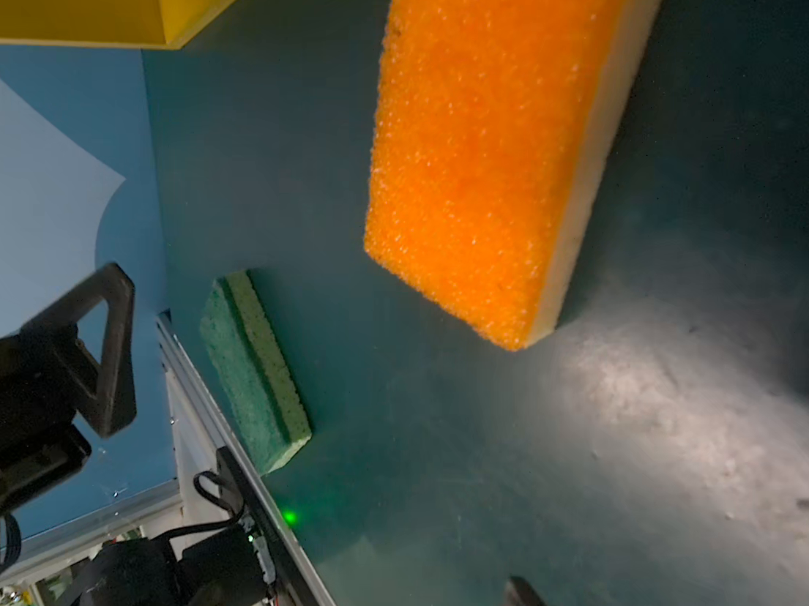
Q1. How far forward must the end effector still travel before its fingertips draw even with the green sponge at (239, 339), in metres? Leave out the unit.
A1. 0.214

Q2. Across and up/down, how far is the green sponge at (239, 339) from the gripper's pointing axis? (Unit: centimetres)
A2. left: 6.9, down: 6.1

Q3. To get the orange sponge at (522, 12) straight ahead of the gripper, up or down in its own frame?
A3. up

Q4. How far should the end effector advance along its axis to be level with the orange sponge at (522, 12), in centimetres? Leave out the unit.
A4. 6.4

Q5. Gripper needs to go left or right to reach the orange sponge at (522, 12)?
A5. right

